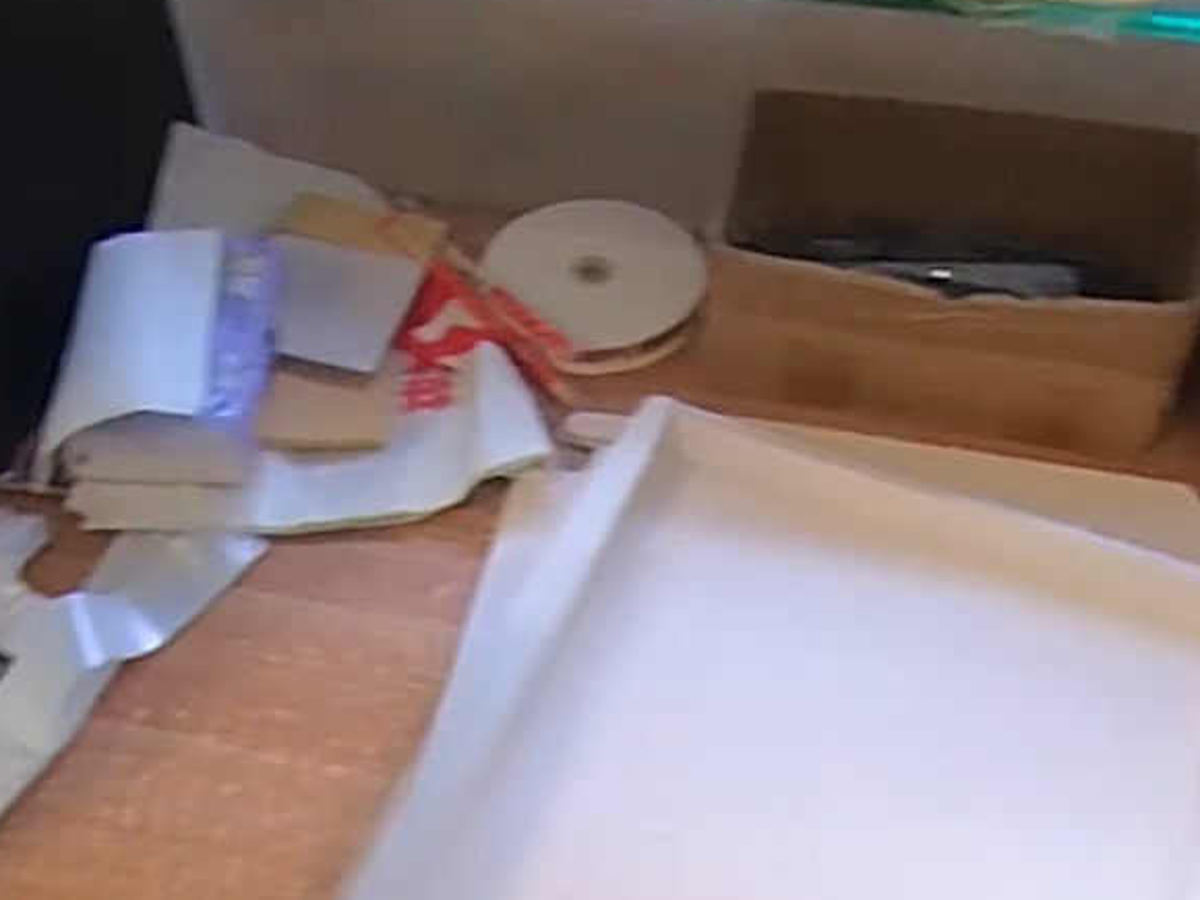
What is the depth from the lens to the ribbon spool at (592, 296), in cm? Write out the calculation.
Opposite edges: (477, 270), (707, 270)
True size across the line of sight ≈ 14.8 cm
Size in pixels = 707 - 477 = 230 px
Focal length ≈ 1260 px
Distance from the camera = focal length × true size / size in pixels = 1260 × 14.8 / 230 = 81.1 cm
